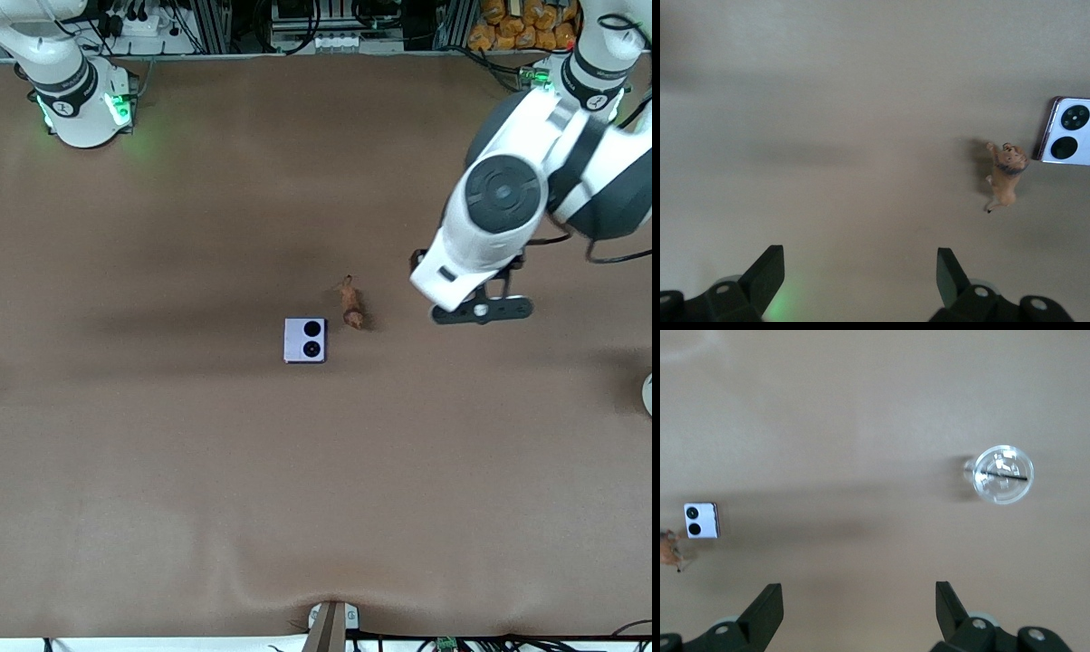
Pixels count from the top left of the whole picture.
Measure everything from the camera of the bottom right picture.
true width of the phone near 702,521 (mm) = 79
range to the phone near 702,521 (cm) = 61.7
